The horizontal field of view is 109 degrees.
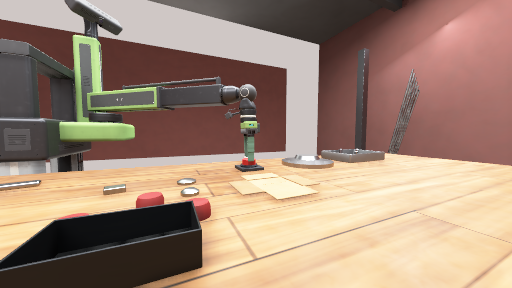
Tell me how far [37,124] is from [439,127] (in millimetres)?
5320

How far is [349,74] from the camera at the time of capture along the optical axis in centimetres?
543.1

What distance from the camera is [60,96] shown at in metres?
1.01

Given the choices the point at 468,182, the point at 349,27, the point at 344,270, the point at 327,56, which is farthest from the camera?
the point at 327,56

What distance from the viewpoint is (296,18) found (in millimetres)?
5008

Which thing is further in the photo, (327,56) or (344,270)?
(327,56)

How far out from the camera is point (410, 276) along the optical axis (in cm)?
19.5

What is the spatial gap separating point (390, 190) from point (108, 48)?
8.70 m

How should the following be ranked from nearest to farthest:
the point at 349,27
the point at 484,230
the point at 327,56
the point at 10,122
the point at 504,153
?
the point at 484,230
the point at 10,122
the point at 504,153
the point at 349,27
the point at 327,56

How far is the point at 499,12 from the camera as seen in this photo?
2.95m

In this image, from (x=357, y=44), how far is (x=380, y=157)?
5492 millimetres

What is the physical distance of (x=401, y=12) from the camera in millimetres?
4184

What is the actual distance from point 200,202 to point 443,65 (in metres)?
5.17

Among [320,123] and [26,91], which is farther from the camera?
[320,123]

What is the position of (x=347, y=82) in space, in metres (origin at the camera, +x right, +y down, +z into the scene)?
(2.714, -1.824, 5.499)

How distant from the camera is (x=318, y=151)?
6651mm

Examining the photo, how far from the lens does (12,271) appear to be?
14.4 cm

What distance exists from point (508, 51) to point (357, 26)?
123.33 inches

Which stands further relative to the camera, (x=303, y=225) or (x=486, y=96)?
(x=486, y=96)

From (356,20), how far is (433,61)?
2.37 meters

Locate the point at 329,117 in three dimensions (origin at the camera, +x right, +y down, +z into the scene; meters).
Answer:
(2.439, -0.880, 6.153)

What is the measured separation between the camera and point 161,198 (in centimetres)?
37.2

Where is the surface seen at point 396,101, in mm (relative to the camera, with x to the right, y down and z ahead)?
(3272, -990, 4318)
